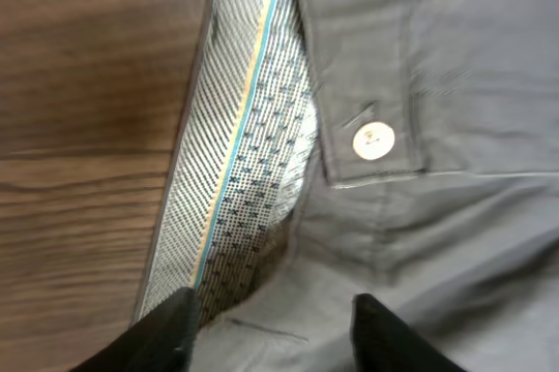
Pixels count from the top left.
Input: Tool tip moves 0.06 meters along its heading. Still short of the grey fabric seen at (454, 226) afterwards? Return a boolean.
Output: True
Input: Is the closest approach of the TCP's axis to the grey fabric seen at (454, 226) within 0.047 meters? Return a boolean.
Output: False
